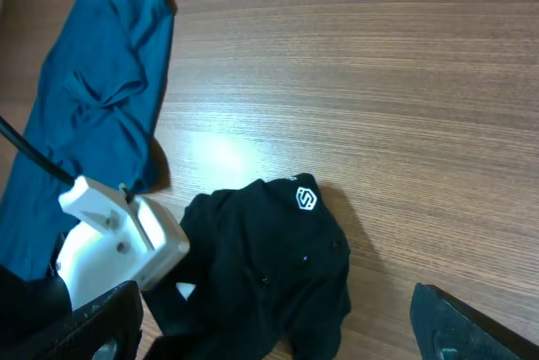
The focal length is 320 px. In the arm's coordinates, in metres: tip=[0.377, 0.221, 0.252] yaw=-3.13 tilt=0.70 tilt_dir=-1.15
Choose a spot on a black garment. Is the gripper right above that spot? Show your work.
Black garment: pixel (265, 263)
Where the gripper would land: (362, 260)
Error right in the image ≈ -0.075 m
Error up in the image ≈ 0.000 m
Image right, in the arm's axes = (cos(yaw), sin(yaw)) = (cos(-3.13), sin(-3.13)) = (-1.000, -0.012)
Image up, in the arm's axes = (-sin(yaw), cos(yaw)) = (0.012, -1.000)
Move = error right × image right + error up × image up = -0.075 × (-1.000, -0.012) + 0.000 × (0.012, -1.000) = (0.075, 0.001) m
Goal = tip + move = (0.377, 0.221) + (0.075, 0.001) = (0.452, 0.222) m
Distance to move = √(0.075² + 0.001²) = 0.075 m
Lined up (within 0.02 m)? 0.075 ≥ 0.02, so no
